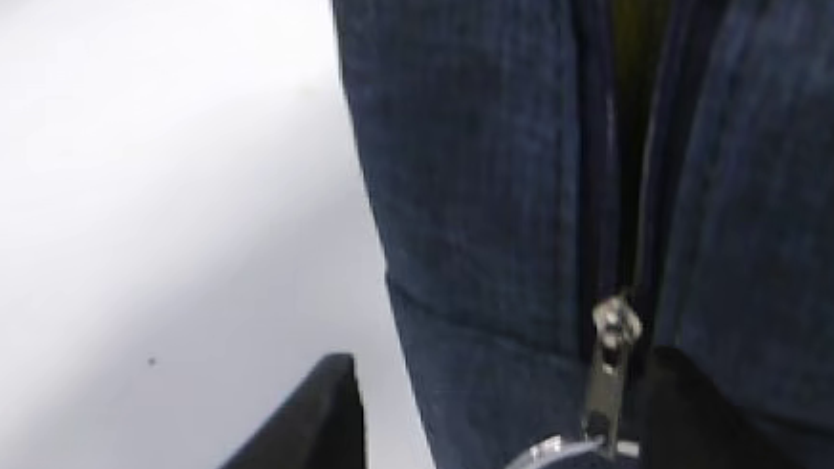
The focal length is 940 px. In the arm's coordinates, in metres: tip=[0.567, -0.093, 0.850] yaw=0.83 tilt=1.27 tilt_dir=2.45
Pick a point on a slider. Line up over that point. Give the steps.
Slider: at (614, 320)
Where the gripper would land: below the picture
Offset right in the picture ≈ 0.018 m
Offset up in the picture ≈ 0.020 m
Picture right, in the arm's axes = (cos(yaw), sin(yaw)) = (cos(0.83), sin(0.83)) = (0.675, 0.738)
Picture up, in the arm's axes = (-sin(yaw), cos(yaw)) = (-0.738, 0.675)
Move = offset right × picture right + offset up × picture up = 0.018 × (0.675, 0.738) + 0.020 × (-0.738, 0.675) = (-0.003, 0.027) m
Goal = tip + move = (0.567, -0.093) + (-0.003, 0.027) = (0.564, -0.066) m
Distance to move = √((-0.003)² + 0.027²) = 0.027 m
Already lined up (within 0.02 m)? 0.027 ≥ 0.02, so no
